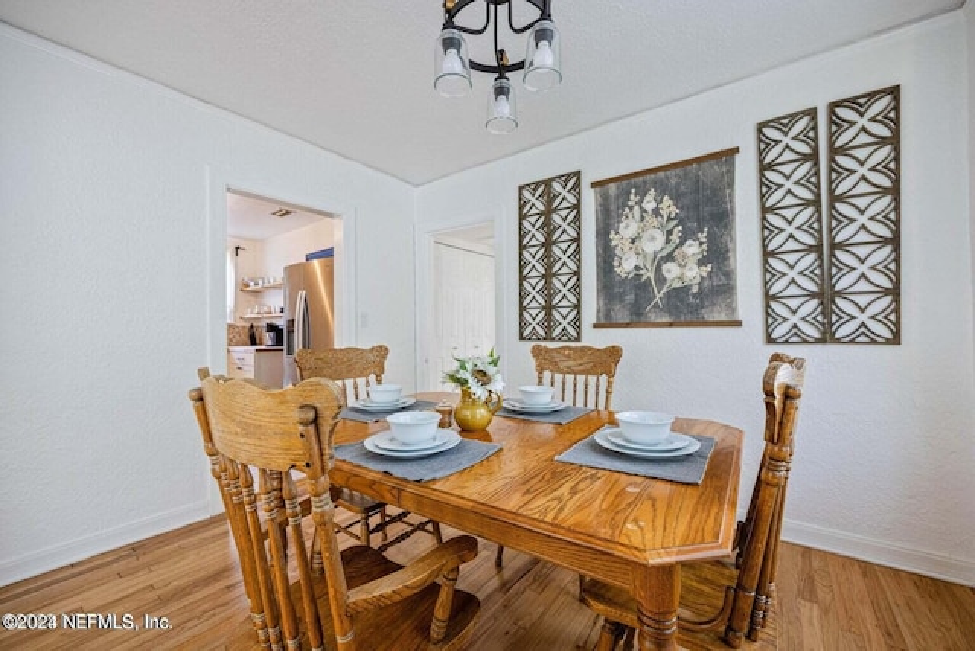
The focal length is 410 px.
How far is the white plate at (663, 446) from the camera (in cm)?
113.7
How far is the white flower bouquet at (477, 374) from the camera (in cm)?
137.5
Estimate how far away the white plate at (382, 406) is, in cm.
172.6
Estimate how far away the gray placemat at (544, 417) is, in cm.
163.8
